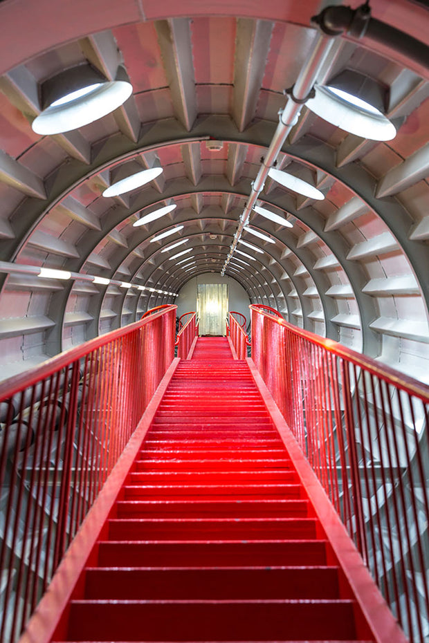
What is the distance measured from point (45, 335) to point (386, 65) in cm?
813

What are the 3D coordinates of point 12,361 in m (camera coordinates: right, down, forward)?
(-4.05, 0.80, 7.70)

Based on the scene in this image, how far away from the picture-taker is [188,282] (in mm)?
26844

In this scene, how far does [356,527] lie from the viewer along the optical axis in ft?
7.04

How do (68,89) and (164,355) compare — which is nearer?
(68,89)

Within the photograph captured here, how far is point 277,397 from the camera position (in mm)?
4891

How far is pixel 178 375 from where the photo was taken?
23.2ft

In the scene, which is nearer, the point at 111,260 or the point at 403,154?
the point at 403,154

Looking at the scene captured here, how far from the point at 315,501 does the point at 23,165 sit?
5499 millimetres

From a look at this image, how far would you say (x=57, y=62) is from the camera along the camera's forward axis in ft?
13.4

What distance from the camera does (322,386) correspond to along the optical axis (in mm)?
2980

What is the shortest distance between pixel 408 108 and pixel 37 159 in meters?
4.84

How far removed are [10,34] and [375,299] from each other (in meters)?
7.76

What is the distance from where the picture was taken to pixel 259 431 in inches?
173

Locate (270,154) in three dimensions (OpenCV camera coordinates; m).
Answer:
(0.76, -2.29, 5.26)

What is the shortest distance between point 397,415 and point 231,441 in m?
4.82

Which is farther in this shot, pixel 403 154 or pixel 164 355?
pixel 164 355

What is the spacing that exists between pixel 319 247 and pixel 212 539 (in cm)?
908

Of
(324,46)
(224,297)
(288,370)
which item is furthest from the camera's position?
(224,297)

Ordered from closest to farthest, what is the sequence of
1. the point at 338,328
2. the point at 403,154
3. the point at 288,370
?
the point at 288,370 < the point at 403,154 < the point at 338,328

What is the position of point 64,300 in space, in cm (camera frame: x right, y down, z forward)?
(-343, -48, 879)

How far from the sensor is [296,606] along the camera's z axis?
76.4 inches

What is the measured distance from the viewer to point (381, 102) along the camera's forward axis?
4.32 m
